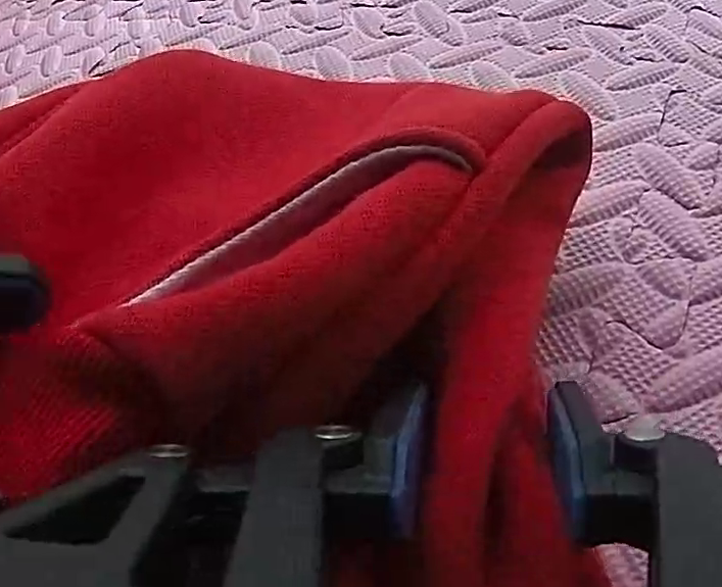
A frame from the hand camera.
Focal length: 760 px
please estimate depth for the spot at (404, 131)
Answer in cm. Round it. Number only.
15
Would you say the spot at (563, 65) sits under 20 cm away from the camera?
No
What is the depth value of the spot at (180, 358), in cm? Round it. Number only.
12
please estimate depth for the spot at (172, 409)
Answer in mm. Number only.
121
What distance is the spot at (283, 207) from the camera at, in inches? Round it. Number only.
6
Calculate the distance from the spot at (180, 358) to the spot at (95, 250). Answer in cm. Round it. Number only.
3
